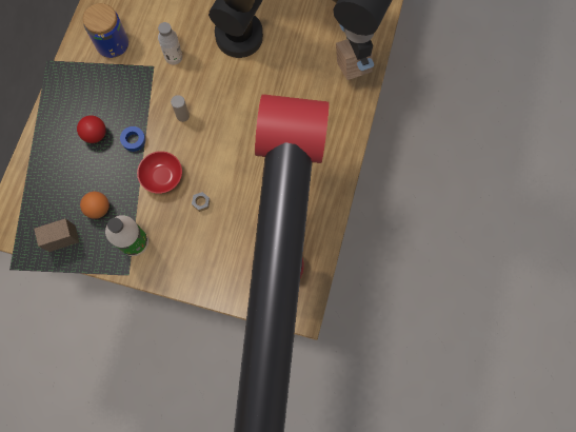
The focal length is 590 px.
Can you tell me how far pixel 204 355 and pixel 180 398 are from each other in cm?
16.5

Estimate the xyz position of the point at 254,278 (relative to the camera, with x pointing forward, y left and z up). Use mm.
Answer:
(790, 45, -84)

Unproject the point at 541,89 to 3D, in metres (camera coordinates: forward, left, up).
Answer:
(2.400, -1.049, 0.524)

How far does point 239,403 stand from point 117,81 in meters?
0.980

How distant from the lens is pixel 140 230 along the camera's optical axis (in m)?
1.296

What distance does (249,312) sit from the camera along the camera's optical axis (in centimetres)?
79.0

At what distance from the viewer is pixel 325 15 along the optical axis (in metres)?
1.536

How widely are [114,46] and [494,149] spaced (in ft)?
5.072

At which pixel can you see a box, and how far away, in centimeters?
(56, 235), 130.2 centimeters

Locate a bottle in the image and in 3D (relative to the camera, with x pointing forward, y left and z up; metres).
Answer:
(170, 43), at (1.395, 0.283, 0.414)

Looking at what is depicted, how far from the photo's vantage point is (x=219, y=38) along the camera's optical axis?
1472 mm

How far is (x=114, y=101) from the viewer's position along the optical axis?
145.9 centimetres

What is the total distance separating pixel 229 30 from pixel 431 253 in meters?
1.222

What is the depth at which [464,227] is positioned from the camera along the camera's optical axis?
224.7 cm

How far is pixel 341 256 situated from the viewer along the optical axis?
7.238 feet

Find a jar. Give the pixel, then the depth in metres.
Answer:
(105, 30), 1.373 metres

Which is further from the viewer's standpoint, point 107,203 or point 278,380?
point 107,203

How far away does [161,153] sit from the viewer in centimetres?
140.0

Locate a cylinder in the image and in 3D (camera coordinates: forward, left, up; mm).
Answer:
(180,108), at (1373, 253, 254)
